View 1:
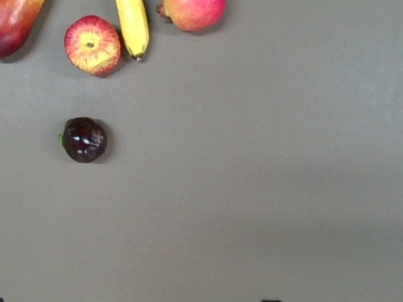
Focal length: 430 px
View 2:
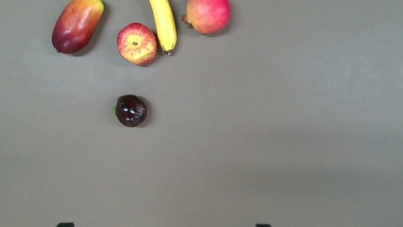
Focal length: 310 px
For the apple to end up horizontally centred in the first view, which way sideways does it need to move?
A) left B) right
B) right
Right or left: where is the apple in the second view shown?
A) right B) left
B) left
